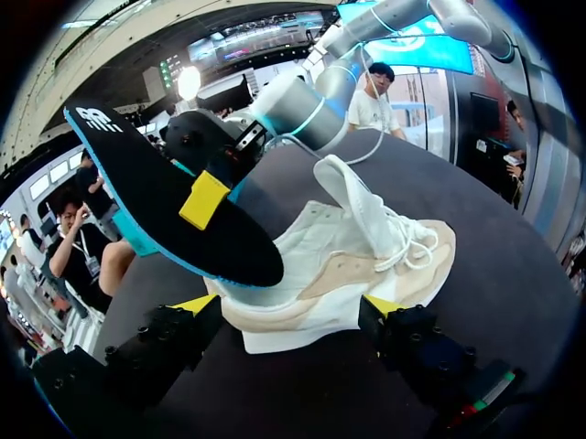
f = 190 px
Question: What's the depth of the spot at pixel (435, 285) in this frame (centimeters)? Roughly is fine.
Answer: 16 cm

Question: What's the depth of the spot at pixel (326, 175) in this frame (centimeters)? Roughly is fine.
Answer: 15 cm

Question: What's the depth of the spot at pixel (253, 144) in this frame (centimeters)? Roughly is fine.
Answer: 19 cm

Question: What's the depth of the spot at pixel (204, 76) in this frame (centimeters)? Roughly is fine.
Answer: 455 cm

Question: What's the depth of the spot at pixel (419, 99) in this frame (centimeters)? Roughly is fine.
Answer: 230 cm

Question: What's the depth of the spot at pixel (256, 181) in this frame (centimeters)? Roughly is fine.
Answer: 59 cm

